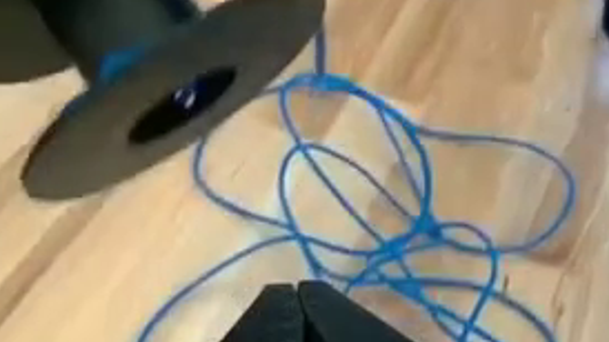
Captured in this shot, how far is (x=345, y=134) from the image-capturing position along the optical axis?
14.89 inches

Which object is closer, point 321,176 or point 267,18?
point 267,18

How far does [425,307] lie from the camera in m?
0.307

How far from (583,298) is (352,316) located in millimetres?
259

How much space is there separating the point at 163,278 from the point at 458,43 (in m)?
0.243

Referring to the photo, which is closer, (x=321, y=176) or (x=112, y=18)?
(x=112, y=18)

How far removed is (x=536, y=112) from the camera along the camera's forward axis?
407 millimetres

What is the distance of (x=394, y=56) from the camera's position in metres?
0.432

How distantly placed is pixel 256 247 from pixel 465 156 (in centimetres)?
12.3

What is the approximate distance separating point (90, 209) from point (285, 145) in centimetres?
10.4

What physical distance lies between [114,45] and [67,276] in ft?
0.641

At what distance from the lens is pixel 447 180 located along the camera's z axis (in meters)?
0.362

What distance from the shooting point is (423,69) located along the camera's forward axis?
1.398ft

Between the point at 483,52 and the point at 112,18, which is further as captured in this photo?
the point at 483,52

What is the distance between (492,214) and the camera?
0.350 meters

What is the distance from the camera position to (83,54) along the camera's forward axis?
12.8 centimetres

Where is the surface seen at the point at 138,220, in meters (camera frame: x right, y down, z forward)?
(-0.076, 0.023, 0.322)

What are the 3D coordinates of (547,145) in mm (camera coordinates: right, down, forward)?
(123, -13, 389)

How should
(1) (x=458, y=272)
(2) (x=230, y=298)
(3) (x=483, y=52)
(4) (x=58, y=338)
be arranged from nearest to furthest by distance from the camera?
(4) (x=58, y=338) < (2) (x=230, y=298) < (1) (x=458, y=272) < (3) (x=483, y=52)

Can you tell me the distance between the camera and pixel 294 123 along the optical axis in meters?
0.381

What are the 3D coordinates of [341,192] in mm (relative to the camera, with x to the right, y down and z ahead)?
(16, 10, 349)

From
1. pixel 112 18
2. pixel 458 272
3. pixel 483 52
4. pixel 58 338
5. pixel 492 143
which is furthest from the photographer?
pixel 483 52

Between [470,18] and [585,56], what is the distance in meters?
0.070
